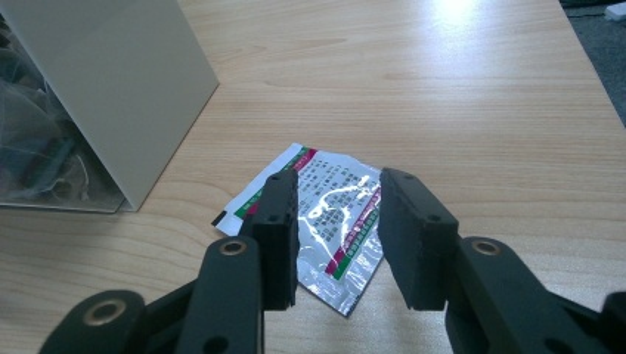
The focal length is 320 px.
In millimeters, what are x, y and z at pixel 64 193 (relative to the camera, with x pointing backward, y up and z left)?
(-165, -9, 129)

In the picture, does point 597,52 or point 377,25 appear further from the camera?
point 597,52

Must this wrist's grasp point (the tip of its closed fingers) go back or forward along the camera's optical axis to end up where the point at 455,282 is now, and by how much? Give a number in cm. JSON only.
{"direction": "back", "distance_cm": 4.4}

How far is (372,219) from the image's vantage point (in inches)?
6.02

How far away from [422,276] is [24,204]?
0.587 feet

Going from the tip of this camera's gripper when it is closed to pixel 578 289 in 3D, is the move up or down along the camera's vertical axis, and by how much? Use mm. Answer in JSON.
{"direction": "down", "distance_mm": 37}

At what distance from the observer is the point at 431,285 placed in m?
0.072

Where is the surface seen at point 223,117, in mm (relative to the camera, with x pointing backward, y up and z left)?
(-235, 43, 65)

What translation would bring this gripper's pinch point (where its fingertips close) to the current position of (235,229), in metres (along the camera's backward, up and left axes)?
(-0.050, -0.020, 0.048)

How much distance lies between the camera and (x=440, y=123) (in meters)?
0.184

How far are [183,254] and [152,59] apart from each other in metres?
0.123

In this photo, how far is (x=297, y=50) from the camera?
270 mm

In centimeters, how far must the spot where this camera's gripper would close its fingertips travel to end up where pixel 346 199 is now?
4.7

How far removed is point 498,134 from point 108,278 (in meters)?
0.222

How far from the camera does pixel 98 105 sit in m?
0.167

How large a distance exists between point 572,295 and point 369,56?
188 mm

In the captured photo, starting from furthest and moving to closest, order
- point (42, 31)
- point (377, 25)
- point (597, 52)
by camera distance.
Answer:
1. point (597, 52)
2. point (377, 25)
3. point (42, 31)

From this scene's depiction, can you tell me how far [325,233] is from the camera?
151mm

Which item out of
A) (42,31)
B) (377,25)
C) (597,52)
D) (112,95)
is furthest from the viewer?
(597,52)

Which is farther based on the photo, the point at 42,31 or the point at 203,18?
the point at 203,18

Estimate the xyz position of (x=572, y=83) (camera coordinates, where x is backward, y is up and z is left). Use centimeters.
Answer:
(-18.1, 5.3, -14.7)

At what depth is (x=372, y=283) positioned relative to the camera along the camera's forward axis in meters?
0.138

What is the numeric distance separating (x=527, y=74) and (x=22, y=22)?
25.9 cm

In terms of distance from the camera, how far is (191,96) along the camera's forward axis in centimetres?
23.3

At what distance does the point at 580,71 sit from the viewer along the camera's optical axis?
18.5 cm

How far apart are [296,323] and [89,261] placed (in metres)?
0.128

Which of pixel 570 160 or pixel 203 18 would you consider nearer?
pixel 570 160
